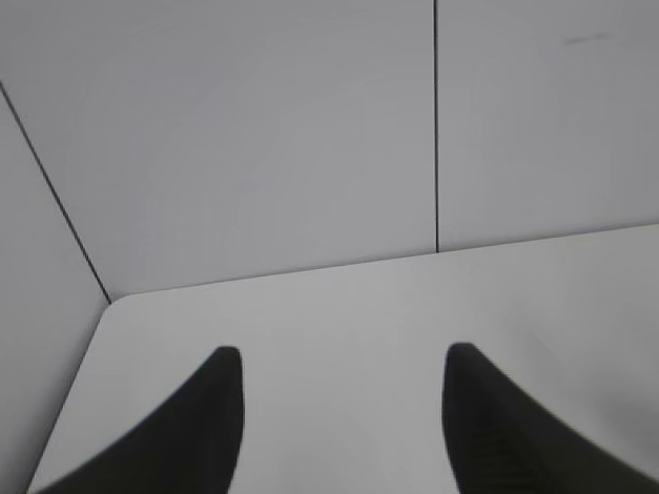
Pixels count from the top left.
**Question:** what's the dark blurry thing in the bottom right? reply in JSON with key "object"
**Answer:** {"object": "gripper finger"}

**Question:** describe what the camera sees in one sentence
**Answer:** Two dark, blurry gripper fingers reach up from the bottom edge over an empty pale surface, with plain light grey panels behind it.

**Question:** Tell which is farther away: the point at <602, 256> or the point at <490, 476>.
**Answer:** point at <602, 256>

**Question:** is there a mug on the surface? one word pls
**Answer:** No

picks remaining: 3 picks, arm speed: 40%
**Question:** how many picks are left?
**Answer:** 3 picks

